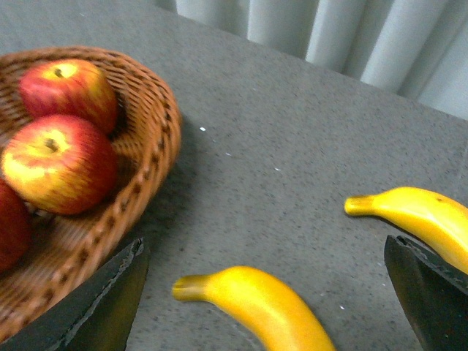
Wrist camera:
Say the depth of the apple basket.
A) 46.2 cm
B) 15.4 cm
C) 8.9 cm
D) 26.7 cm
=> D
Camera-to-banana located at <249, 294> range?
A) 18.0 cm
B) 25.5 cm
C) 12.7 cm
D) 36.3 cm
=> A
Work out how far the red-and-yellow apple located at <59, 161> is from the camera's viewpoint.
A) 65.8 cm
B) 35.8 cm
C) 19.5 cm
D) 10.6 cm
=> C
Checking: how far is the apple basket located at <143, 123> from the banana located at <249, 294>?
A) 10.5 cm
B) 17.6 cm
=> B
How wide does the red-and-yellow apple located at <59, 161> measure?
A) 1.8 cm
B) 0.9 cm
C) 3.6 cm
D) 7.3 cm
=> D
